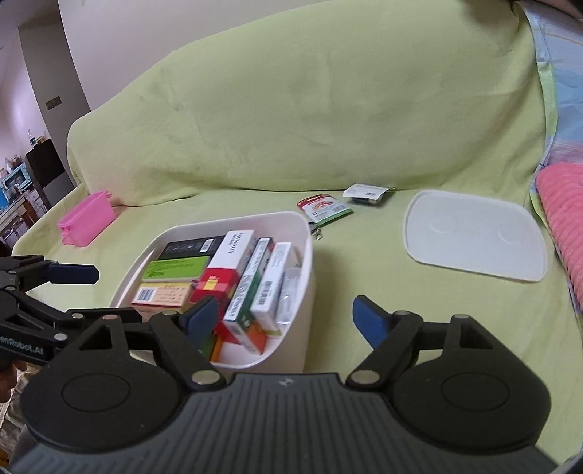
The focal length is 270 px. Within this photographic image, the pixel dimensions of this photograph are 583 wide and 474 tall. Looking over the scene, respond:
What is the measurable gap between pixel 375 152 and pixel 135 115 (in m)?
0.759

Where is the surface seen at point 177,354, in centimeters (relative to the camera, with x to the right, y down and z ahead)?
(-2.9, 3.3, 6.4)

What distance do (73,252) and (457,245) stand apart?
1.184m

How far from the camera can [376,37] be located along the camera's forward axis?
1.253ft

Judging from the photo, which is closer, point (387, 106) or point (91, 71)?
point (387, 106)

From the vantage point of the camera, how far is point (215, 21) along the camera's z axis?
0.696 metres

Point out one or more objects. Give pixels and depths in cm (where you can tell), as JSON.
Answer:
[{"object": "pink towel", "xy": [562, 218]}, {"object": "pink plastic box", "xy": [86, 222], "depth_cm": 80.6}, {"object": "small white packet", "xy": [366, 191], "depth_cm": 52.8}, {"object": "white bin", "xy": [306, 262], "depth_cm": 29.8}]

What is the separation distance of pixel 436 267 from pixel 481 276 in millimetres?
76

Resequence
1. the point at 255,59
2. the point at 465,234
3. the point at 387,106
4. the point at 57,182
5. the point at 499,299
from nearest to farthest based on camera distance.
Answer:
the point at 499,299, the point at 465,234, the point at 387,106, the point at 255,59, the point at 57,182

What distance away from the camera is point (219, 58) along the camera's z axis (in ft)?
1.746

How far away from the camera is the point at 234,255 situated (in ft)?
1.133

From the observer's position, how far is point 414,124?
0.450 metres

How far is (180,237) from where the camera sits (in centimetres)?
43.0

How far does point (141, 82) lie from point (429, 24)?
0.813 m

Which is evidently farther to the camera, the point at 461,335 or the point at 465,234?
the point at 465,234

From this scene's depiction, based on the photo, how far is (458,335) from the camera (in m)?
0.069

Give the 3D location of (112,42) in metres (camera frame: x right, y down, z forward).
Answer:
(-0.842, -0.931, 0.870)

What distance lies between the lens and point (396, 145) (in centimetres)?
48.9
